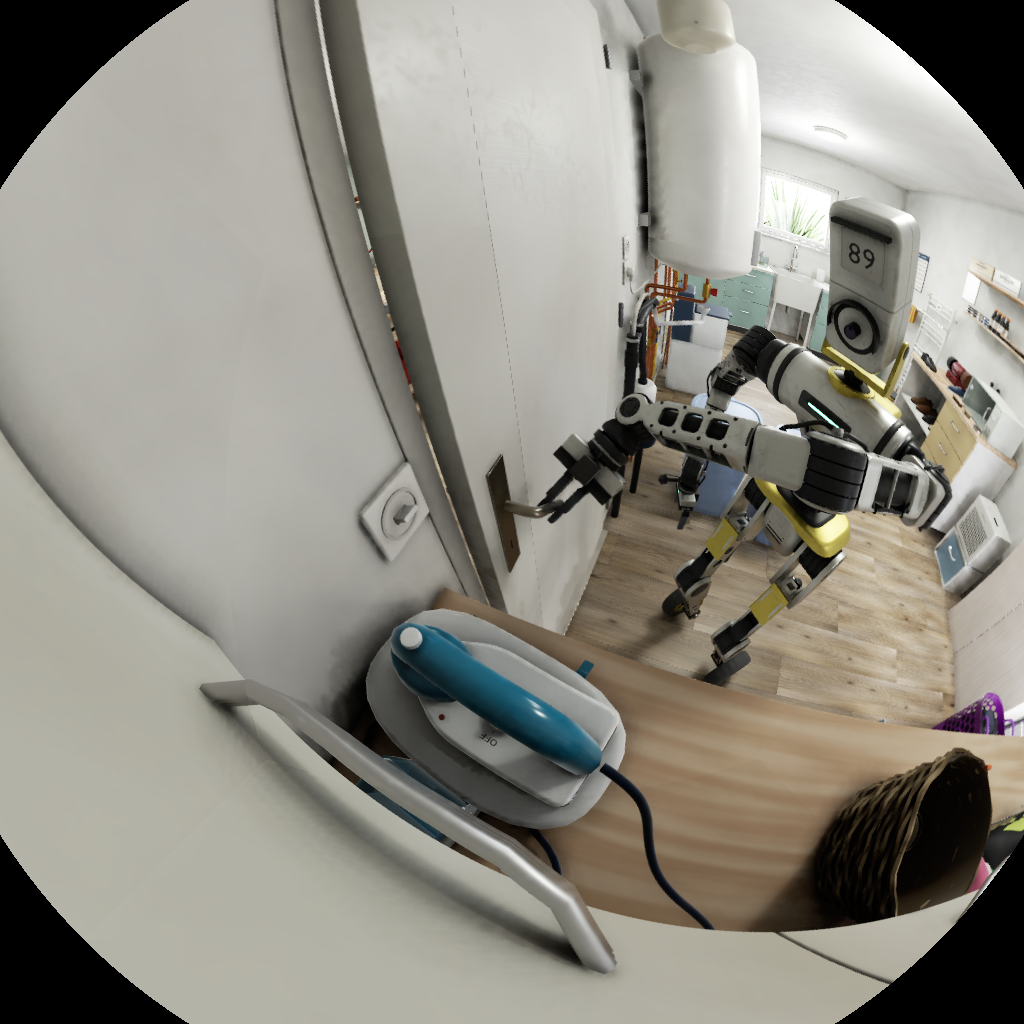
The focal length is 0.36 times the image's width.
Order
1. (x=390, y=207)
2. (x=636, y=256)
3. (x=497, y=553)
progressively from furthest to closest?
(x=636, y=256)
(x=497, y=553)
(x=390, y=207)

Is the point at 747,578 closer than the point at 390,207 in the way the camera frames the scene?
No

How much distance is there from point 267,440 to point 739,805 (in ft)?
1.972

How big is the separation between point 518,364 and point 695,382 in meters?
2.536

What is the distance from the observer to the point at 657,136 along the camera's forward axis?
745 millimetres

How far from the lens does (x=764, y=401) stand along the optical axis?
95.40 inches

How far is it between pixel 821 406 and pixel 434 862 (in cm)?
73.3

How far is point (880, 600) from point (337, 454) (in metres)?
2.443

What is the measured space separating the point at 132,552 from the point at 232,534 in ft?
0.269

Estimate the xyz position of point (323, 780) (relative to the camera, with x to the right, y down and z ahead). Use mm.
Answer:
(-87, 124, 120)

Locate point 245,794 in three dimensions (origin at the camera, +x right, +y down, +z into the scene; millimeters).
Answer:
(-81, 86, 66)

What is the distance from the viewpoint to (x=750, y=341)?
22.50 inches

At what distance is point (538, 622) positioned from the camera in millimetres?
995

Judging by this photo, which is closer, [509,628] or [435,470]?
[435,470]

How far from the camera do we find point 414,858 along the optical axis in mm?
91

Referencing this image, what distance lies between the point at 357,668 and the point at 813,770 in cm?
60.0

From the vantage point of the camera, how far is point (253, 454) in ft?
0.709

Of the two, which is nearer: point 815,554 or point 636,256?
point 815,554

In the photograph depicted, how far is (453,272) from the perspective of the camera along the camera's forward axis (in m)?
0.288

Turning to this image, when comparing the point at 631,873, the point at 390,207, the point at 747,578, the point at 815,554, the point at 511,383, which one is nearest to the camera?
the point at 390,207

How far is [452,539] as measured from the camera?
1.679ft

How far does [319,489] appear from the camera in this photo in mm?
284

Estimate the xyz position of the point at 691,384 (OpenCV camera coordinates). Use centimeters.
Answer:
(138.1, -98.1, 246.0)
